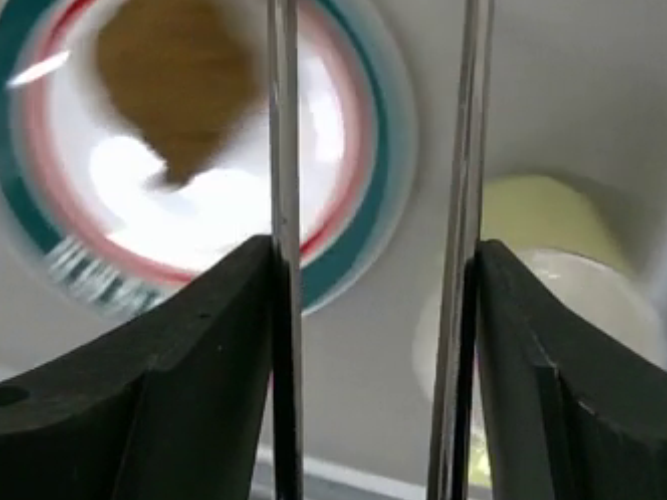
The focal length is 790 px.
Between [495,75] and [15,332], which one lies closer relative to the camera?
[495,75]

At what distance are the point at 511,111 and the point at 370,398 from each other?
0.547 ft

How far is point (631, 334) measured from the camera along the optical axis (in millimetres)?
273

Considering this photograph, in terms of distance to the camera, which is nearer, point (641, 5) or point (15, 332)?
point (641, 5)

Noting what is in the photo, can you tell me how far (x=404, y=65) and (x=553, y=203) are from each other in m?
0.093

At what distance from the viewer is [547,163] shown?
0.361 meters

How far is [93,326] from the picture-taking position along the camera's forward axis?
42.7 cm

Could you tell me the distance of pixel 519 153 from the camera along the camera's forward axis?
361 mm

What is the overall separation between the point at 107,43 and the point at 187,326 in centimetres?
28.9

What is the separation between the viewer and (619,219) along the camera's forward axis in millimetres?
362

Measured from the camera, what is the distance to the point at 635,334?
0.273m

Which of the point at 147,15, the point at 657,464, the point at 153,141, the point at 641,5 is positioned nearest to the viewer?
the point at 657,464

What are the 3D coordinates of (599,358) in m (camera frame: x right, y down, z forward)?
(0.030, 0.012, 0.088)

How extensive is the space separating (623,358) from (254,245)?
7.0cm

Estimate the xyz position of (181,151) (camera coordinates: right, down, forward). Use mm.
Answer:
(-71, -47, 375)

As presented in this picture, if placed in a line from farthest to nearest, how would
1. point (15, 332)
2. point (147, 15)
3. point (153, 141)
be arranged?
point (15, 332)
point (153, 141)
point (147, 15)

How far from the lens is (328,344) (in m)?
0.411

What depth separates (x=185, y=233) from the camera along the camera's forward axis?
39.2cm

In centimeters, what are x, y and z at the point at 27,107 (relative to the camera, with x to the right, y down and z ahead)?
(-14.1, -6.7, 37.2)

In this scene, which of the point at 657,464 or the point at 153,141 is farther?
the point at 153,141

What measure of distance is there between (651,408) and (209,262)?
1.104 ft

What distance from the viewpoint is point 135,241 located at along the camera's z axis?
0.396m

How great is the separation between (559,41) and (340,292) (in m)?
0.156
